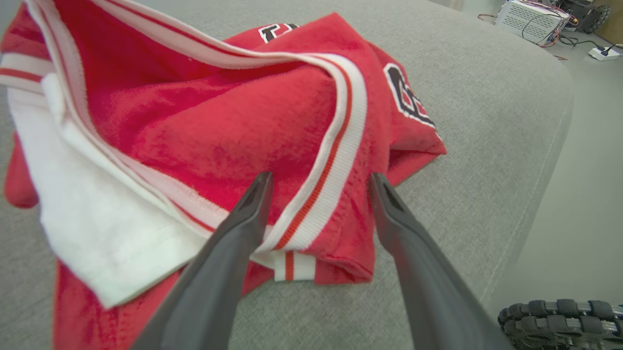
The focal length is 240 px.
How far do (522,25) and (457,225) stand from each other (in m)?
1.610

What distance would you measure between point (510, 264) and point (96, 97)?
0.794ft

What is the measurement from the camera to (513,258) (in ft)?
0.452

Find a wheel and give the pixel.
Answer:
[559, 316]

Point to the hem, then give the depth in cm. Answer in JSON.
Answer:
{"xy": [331, 160], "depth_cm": 9.9}

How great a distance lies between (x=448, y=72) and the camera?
242 millimetres

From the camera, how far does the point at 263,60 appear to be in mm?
112

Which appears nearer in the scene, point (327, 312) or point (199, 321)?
point (199, 321)

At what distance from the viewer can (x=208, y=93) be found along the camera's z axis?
0.392 feet

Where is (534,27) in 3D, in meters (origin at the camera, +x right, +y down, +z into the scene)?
(1.148, -0.716, 1.143)

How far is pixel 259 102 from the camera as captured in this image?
0.338 feet

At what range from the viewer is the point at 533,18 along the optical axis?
1131 mm

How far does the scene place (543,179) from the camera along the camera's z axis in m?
0.183

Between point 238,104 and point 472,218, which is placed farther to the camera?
point 472,218

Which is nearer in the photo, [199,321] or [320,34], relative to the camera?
[199,321]

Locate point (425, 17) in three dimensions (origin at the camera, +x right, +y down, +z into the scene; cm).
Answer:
(17.4, -22.8, 35.1)

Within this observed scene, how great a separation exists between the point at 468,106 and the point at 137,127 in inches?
9.79

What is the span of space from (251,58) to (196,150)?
51 millimetres

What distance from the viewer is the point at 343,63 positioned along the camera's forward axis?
0.102 metres
